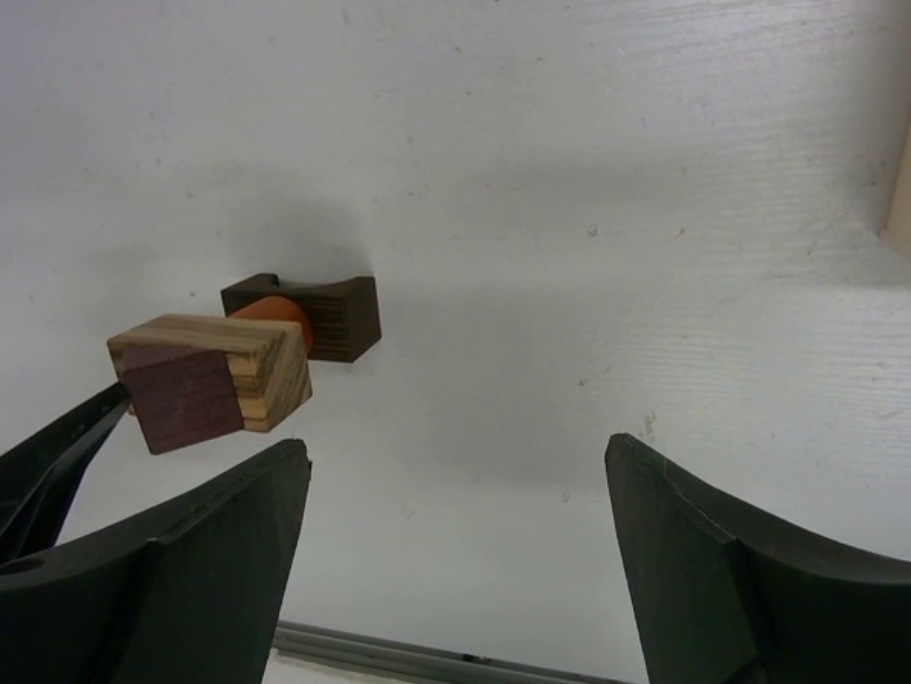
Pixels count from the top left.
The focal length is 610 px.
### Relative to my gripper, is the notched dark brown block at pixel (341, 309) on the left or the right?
left

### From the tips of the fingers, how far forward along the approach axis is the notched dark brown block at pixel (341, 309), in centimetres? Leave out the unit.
9.2

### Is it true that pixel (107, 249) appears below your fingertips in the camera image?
no

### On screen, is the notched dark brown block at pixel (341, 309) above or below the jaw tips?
above

